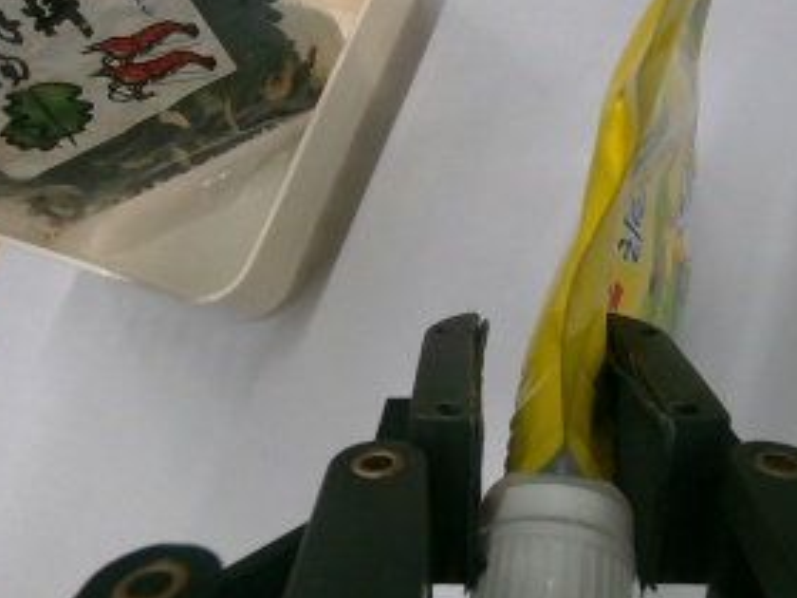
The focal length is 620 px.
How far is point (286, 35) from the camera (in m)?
0.258
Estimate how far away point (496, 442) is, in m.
0.271
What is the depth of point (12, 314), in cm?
33.4
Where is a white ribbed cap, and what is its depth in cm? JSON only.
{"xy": [547, 565], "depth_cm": 7.4}
